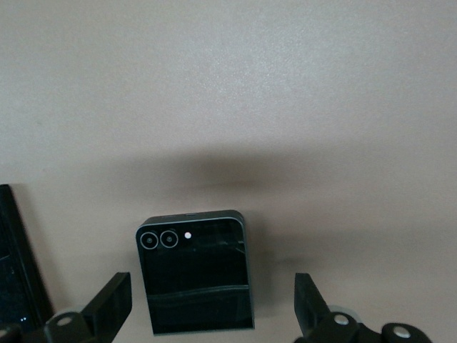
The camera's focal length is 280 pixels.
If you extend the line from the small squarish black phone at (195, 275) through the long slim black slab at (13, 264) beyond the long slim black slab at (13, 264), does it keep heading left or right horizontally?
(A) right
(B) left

(B) left

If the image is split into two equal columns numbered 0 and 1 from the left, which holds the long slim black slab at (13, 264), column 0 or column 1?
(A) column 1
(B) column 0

(B) column 0

